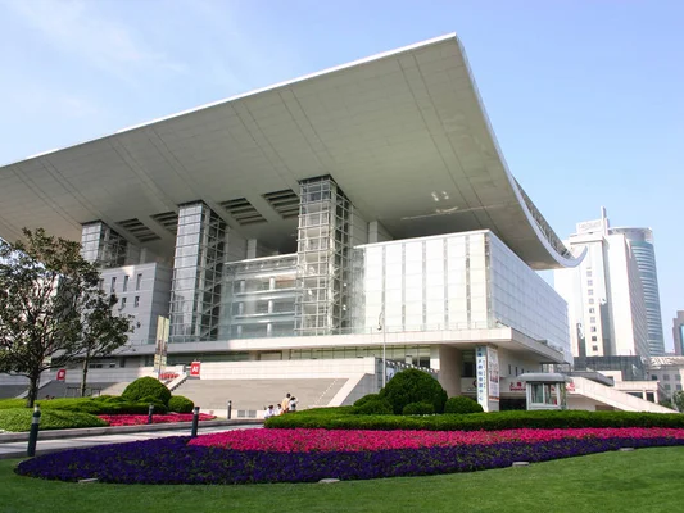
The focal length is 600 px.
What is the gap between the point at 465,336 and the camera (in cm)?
4147

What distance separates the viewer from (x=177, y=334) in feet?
168

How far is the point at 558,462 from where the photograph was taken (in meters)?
9.15

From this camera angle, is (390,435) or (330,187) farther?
(330,187)

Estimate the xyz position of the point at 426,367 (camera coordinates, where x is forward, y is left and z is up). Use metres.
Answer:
(44.17, -6.29, -8.24)

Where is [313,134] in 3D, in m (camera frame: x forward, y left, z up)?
(41.51, 1.96, 8.55)

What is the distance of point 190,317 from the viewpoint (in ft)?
168

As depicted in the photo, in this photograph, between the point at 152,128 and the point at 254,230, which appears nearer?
the point at 152,128

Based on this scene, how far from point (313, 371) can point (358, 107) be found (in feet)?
58.8

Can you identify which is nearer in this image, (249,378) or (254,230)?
(249,378)

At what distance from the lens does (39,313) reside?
89.4ft

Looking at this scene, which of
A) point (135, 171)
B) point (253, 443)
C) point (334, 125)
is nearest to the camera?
point (253, 443)

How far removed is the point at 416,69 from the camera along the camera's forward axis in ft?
117

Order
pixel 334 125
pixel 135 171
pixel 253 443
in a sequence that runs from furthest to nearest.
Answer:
1. pixel 135 171
2. pixel 334 125
3. pixel 253 443

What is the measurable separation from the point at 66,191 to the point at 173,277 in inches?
485

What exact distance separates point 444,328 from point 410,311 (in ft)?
10.8

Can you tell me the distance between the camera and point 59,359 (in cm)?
2977

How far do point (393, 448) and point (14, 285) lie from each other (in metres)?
23.1

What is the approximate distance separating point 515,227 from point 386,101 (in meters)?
18.7

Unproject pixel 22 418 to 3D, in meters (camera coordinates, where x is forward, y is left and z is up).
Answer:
(15.96, 8.55, -4.34)

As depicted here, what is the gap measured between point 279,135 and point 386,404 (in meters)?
28.2

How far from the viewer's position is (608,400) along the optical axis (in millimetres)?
42094

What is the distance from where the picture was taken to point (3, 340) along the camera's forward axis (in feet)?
89.9
